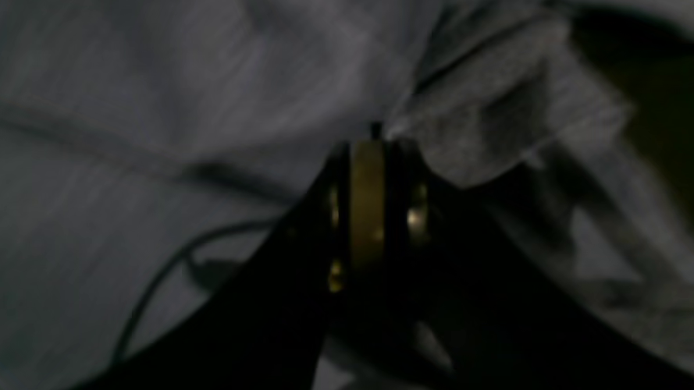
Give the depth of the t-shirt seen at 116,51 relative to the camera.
164 millimetres
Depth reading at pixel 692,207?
147 millimetres
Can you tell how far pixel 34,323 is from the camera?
173 millimetres
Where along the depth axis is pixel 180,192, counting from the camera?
153 millimetres
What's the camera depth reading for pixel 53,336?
172 millimetres
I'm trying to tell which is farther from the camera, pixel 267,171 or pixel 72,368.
pixel 72,368
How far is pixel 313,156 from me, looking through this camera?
147 millimetres
